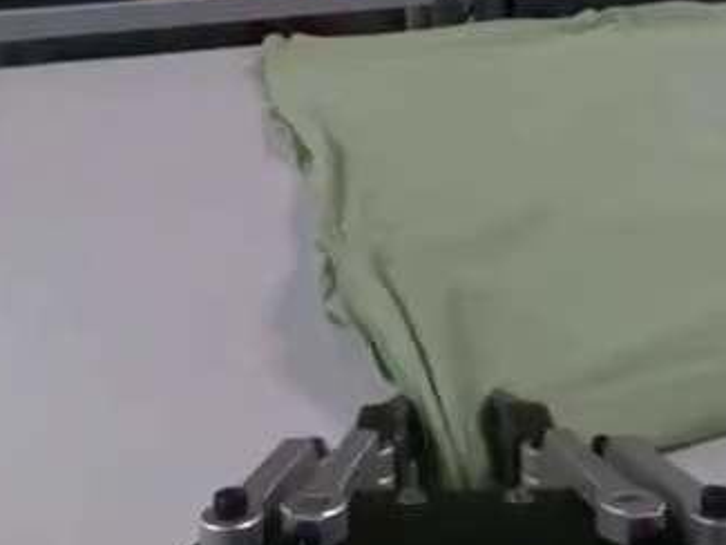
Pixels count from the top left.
The 3D distance between the spot at (249, 123) and the spot at (74, 16) comes to twenty-seven inches.
Measured point to point, the spot at (711, 74) and the spot at (182, 251) are fifteen inches apart.
Measured in 3D, the distance from the spot at (510, 85) to the spot at (445, 441) is twelve inches.
The estimated depth of the spot at (510, 85) from the camera is nineteen inches.
In the depth comparison of the spot at (74, 16) and the spot at (249, 123), the closer one is the spot at (249, 123).
